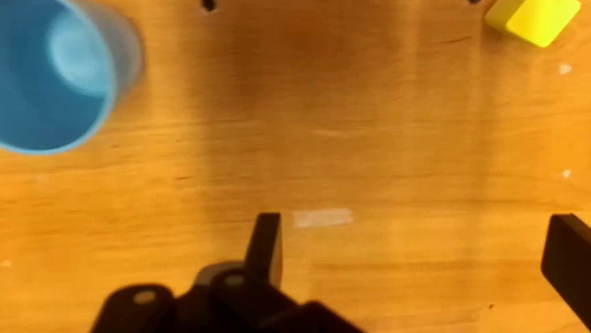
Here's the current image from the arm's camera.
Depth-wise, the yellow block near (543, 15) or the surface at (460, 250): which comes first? yellow block near (543, 15)
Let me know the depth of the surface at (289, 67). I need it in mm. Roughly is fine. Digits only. 301
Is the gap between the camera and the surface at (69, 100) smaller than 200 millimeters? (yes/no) No.
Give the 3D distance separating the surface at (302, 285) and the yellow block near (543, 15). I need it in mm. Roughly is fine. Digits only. 227
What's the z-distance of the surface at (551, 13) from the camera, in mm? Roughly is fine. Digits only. 263
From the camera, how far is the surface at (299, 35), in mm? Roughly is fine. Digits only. 295
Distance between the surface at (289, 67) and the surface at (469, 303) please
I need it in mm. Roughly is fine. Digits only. 211
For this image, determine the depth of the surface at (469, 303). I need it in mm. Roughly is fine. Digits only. 345
